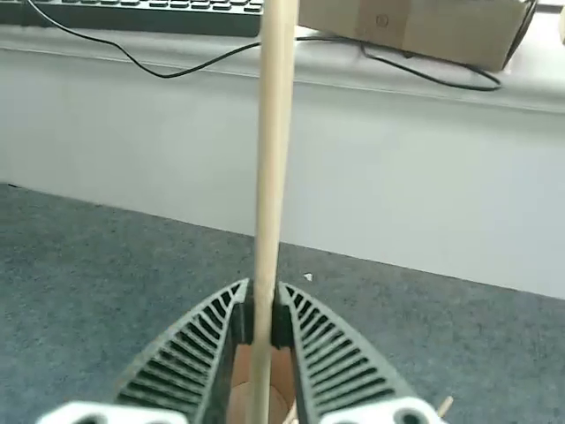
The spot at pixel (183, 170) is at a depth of 50.9 cm.
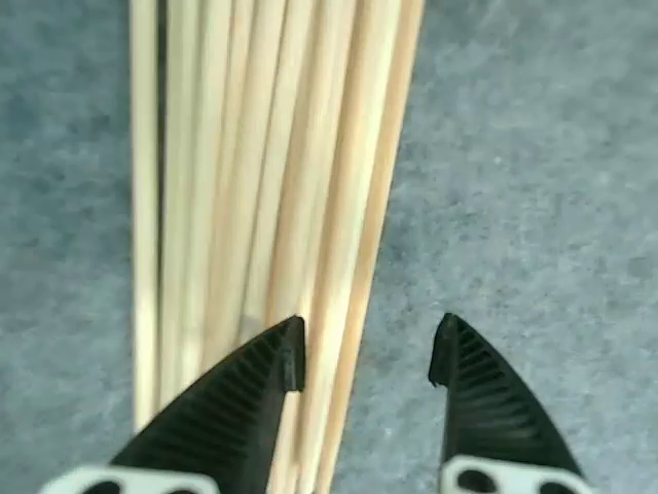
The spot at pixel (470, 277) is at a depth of 14.5 cm.
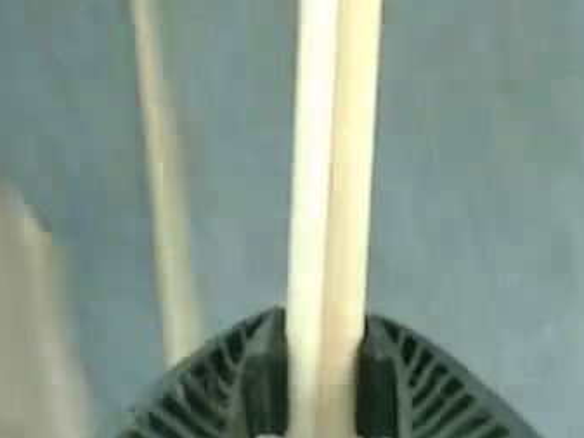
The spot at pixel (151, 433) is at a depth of 9.9 cm.
